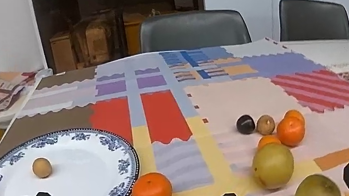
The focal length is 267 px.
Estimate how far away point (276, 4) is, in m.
1.144
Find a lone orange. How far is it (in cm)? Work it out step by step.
Location: (151, 191)
Endpoints: (131, 193), (172, 193)
Size in pixels = 172 - 131 = 41 px
Physical size ≈ 4.0 cm
Distance = focal length * physical size / size in pixels = 267 * 4.0 / 41 = 26.0 cm
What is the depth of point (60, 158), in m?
0.362
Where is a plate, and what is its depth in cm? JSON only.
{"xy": [95, 180], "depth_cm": 31.6}
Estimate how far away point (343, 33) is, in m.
0.823
